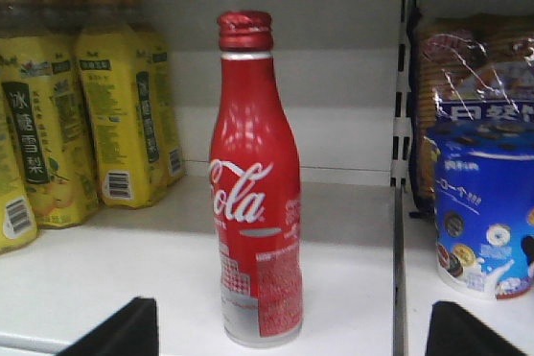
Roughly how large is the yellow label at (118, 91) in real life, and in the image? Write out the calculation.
Physical size ≈ 17.6 cm
Edge pixels: (107, 28), (139, 206)
Size in pixels = √((139 - 107)² + (206 - 28)²) = 181 px
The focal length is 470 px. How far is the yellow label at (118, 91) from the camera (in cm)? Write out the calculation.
Depth = focal length · physical size / size in pixels = 470 · 17.6 / 181 = 45.7 cm
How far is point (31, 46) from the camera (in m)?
0.404
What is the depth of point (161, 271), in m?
0.383
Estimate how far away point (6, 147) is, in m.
0.402
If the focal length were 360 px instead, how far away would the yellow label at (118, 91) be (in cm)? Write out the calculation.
Depth = focal length · physical size / size in pixels = 360 · 17.6 / 181 = 35.0 cm
